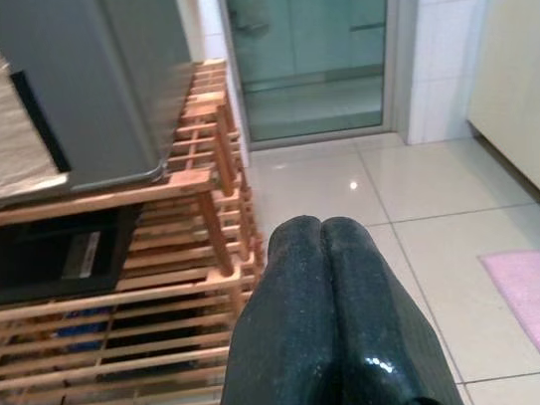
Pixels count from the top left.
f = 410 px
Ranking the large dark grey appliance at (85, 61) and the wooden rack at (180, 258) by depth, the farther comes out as the wooden rack.
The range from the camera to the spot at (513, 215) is 44.3 inches.
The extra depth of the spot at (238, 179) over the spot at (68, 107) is 15.1 inches.
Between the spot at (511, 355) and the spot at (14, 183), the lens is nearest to the spot at (14, 183).
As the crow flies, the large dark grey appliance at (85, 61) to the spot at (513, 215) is 45.0 inches.
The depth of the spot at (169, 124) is 22.2 inches.
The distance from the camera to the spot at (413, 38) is 50.1 inches.
